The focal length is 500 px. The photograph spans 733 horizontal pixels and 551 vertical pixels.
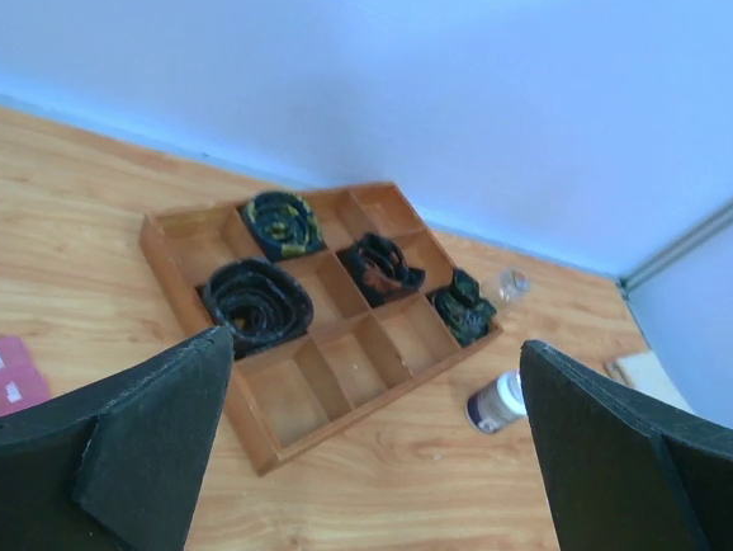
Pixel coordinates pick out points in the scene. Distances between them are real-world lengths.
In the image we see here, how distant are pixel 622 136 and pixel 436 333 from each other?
0.417 meters

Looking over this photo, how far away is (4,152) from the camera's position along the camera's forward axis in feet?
1.596

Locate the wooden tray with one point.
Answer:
[344, 370]

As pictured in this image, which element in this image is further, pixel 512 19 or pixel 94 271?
pixel 512 19

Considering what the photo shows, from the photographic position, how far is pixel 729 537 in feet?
0.197

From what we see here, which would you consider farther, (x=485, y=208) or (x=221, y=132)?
(x=485, y=208)

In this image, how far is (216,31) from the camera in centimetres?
51.6

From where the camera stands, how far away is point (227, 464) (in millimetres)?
414

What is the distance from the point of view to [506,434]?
1.918ft

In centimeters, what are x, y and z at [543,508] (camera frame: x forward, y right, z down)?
(54.6, 19.9, 26.2)

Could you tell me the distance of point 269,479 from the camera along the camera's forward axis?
0.423 metres

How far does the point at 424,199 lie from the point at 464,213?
0.083 metres

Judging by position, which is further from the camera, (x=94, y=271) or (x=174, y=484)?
(x=94, y=271)

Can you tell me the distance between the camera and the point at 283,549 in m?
0.395

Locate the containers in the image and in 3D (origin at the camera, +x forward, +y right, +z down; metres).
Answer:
[3,372], at (0.373, -0.274, 0.073)

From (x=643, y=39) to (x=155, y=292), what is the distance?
62.7 cm

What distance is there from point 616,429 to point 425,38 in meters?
0.551

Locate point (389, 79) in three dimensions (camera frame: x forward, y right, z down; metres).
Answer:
(0.588, 0.028, -0.232)

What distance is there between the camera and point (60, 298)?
429mm
